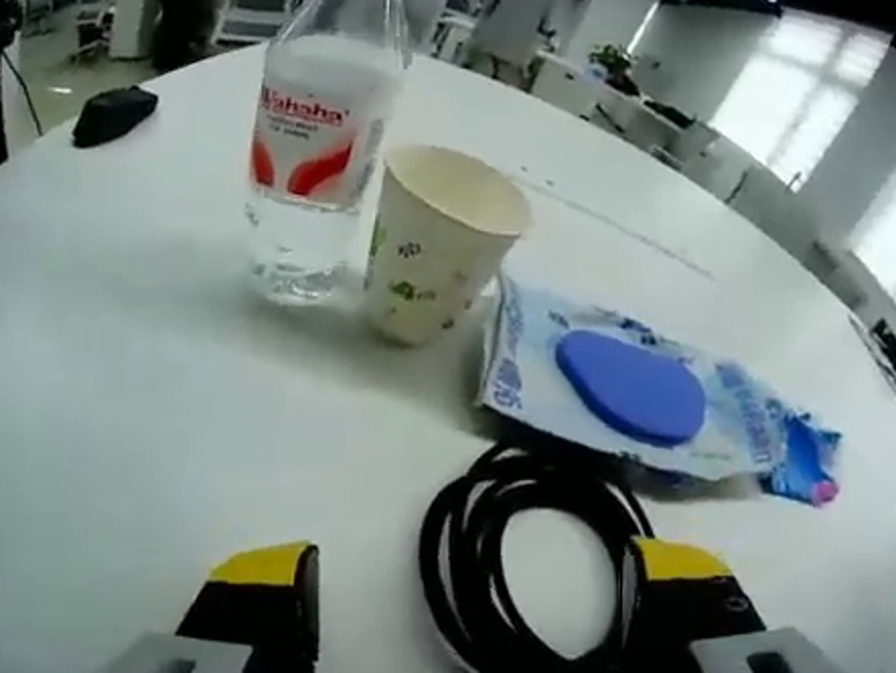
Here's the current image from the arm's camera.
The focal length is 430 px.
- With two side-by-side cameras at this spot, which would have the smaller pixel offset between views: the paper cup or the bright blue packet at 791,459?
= the bright blue packet
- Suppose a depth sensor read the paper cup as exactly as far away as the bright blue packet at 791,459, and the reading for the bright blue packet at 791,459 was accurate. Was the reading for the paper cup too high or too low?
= too high
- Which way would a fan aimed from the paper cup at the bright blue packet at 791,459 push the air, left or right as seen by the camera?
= right
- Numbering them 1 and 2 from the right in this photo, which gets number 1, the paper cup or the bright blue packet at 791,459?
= the bright blue packet
